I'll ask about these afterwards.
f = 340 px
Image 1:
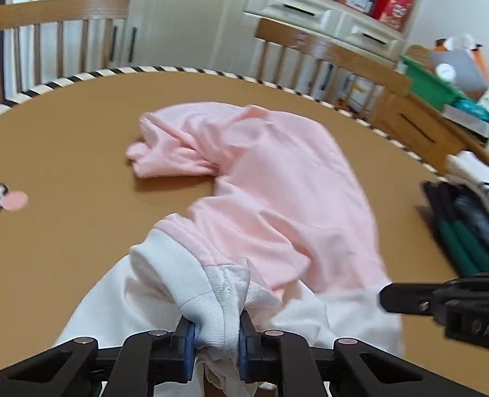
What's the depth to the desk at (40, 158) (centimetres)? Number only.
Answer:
30.3
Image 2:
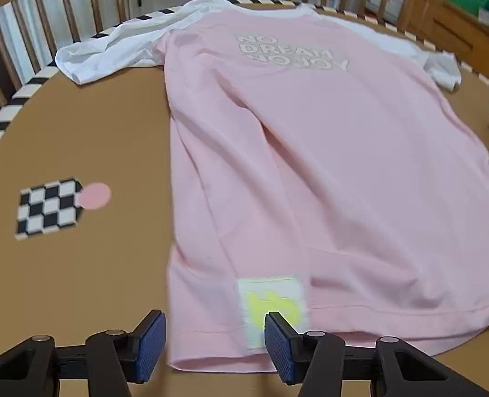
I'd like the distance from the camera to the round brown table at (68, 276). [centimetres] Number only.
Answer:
20.8
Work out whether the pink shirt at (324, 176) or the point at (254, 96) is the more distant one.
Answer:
point at (254, 96)
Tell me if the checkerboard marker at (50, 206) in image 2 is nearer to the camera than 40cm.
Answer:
yes
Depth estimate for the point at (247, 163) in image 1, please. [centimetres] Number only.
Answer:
31.8
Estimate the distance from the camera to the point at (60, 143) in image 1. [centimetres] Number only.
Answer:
33.5
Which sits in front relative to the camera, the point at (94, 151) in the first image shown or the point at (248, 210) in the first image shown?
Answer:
point at (248, 210) in the first image shown
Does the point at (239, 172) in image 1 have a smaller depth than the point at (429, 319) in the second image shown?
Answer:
no
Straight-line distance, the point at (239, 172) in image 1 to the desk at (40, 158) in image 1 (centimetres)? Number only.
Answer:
20.7
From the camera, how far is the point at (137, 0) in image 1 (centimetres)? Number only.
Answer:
104.7
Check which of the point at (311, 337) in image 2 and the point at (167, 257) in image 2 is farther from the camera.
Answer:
point at (167, 257) in image 2
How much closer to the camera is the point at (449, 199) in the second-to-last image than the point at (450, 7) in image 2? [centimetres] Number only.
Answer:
39.9
